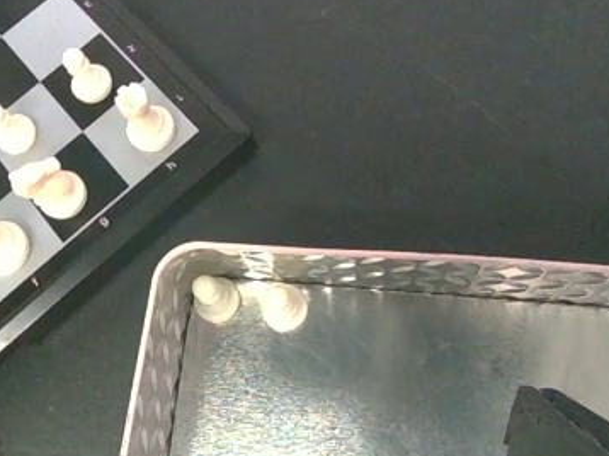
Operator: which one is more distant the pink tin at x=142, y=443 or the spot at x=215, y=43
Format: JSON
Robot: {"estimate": "spot at x=215, y=43"}
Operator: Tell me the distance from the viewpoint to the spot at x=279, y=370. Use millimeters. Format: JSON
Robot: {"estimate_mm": 227}
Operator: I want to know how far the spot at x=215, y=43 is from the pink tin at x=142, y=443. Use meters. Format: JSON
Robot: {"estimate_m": 0.160}
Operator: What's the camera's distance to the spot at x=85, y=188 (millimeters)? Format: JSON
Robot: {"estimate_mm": 238}
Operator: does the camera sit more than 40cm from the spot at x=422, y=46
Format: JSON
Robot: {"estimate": false}
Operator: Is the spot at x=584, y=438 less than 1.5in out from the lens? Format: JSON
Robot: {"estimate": false}
